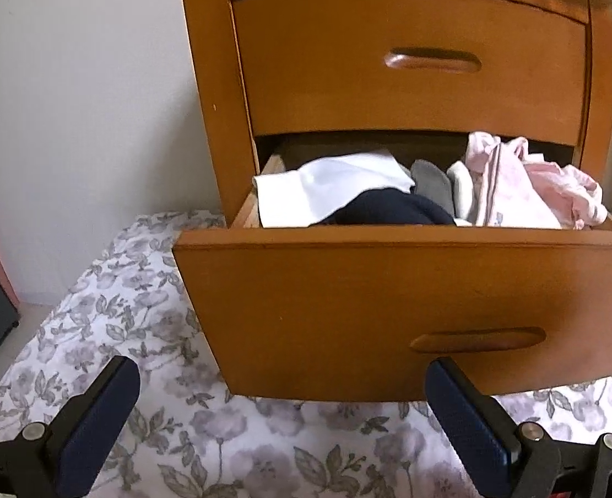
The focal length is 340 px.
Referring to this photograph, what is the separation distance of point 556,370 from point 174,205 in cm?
87.6

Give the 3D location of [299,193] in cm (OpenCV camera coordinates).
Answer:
(-0.5, -5.2, 31.6)

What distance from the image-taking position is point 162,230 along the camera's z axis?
29.70 inches

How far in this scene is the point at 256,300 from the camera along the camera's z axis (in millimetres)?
192

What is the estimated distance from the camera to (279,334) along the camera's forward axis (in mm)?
207

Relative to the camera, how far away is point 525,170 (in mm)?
257

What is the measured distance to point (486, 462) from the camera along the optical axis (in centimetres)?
6.7

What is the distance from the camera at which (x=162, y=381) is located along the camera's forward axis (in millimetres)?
405

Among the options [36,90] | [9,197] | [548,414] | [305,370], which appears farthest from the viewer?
[9,197]

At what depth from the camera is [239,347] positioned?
21.9cm

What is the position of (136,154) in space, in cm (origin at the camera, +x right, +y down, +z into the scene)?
(-43.7, -25.2, 77.7)

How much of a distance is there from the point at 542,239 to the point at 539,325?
0.221ft

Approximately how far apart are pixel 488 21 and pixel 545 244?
0.240 meters

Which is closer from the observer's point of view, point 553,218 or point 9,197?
point 553,218

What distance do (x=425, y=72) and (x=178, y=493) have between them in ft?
1.645

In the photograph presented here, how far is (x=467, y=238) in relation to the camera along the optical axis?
0.520 feet

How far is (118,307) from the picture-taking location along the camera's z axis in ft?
1.759

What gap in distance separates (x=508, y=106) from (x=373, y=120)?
150 mm

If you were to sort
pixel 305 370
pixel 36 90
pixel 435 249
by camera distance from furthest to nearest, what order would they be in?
pixel 36 90, pixel 305 370, pixel 435 249

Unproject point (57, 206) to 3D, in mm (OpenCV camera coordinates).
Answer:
(-826, -152, 901)

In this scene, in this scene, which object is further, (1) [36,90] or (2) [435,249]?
(1) [36,90]

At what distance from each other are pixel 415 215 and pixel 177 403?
1.196 feet

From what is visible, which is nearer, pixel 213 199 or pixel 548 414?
pixel 548 414
